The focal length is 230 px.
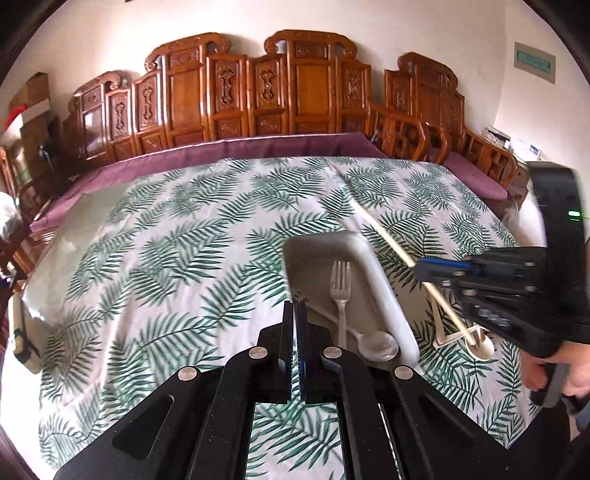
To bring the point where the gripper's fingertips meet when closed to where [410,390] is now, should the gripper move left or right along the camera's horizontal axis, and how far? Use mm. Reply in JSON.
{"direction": "right", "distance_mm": 38}

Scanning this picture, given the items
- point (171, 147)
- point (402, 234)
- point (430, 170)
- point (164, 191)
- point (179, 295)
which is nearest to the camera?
point (179, 295)

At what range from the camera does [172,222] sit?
16.43 inches

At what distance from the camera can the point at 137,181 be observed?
1.831ft

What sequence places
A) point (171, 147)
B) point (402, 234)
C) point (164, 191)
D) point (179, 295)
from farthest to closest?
point (171, 147) > point (164, 191) > point (402, 234) > point (179, 295)

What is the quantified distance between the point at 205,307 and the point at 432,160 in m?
1.009

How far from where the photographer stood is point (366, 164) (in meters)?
0.616

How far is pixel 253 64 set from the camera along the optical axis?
2.963 ft

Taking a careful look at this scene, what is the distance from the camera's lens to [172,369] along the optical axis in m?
0.223

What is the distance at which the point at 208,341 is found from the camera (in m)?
0.256

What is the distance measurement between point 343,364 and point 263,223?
1.186 ft

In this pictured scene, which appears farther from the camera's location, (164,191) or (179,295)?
(164,191)

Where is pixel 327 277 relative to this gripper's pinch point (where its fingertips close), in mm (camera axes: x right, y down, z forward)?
(48, 4, 196)

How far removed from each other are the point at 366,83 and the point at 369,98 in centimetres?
10.0

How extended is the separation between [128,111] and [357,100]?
4.501 feet

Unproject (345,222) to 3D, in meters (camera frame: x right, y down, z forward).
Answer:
(0.097, -0.056, 0.422)

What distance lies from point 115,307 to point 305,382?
35.8 centimetres

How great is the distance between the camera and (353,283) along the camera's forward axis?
322 mm

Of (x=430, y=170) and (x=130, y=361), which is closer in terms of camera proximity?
(x=130, y=361)

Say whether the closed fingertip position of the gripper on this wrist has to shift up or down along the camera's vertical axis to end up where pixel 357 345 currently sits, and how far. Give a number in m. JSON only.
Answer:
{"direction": "down", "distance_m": 0.080}

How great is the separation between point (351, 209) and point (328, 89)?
996mm

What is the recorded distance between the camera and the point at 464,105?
3.439ft

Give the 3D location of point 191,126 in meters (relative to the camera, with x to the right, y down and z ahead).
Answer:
(-0.578, -0.697, 1.038)

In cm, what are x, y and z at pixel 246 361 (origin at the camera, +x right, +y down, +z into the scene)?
(-1.7, 4.0, 7.4)

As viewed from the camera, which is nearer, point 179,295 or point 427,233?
point 179,295

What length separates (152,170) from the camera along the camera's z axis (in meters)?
0.863

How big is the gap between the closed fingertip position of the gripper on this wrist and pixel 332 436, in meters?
0.174
